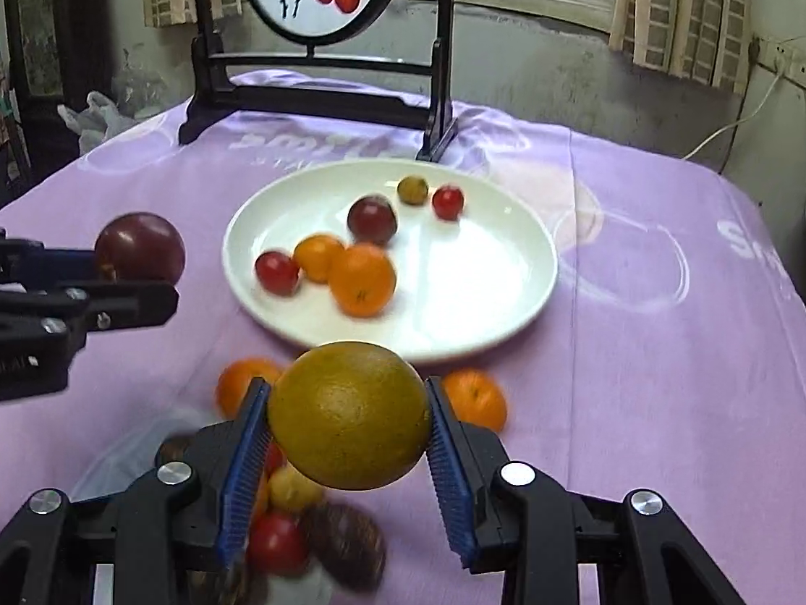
Is the yellow-green fruit at (346, 409) too wide for a 70 millimetres grip? Reply YES or NO.
Answer:
NO.
To place the red tomato at (278, 271) at the white plate at (475, 278), which direction across the image would it travel, left or right?
Answer:
Right.
Which way, left or right, should the dark wrinkled fruit at (343, 536) be dragged across the image to reach the white plate at (475, 278)?
Answer:
Right.
The white plate at (475, 278) is the goal: which vertical direction on screen gets the dark wrinkled fruit at (343, 536) there?
Answer:
Up.
Horizontal direction for moving the yellow-green fruit at (346, 409) to the white plate at (475, 278)? (left/right)
Answer:
Right.
